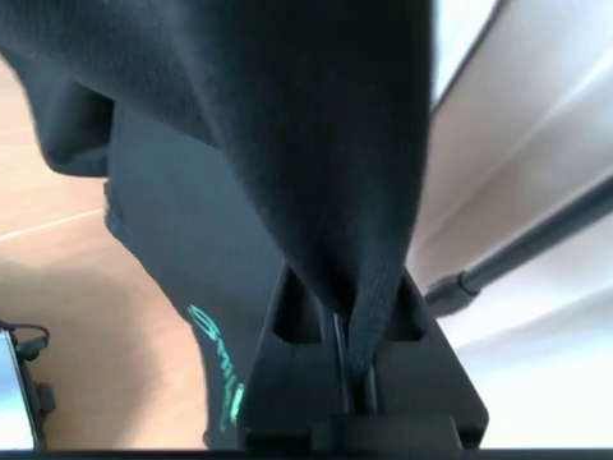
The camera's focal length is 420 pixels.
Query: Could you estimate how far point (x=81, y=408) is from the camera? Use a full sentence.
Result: Relative to the camera, point (x=81, y=408) sits at a depth of 89.9 cm.
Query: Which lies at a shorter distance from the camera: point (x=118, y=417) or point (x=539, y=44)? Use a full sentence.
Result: Of point (x=118, y=417) and point (x=539, y=44), the lower depth value goes to point (x=539, y=44).
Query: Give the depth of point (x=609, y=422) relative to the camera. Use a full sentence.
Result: Point (x=609, y=422) appears at a camera distance of 50.7 cm.
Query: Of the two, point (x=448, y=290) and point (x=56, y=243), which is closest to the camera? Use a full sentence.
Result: Comparing point (x=448, y=290) and point (x=56, y=243), the smaller distance from the camera belongs to point (x=448, y=290).
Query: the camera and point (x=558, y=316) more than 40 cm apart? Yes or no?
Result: yes
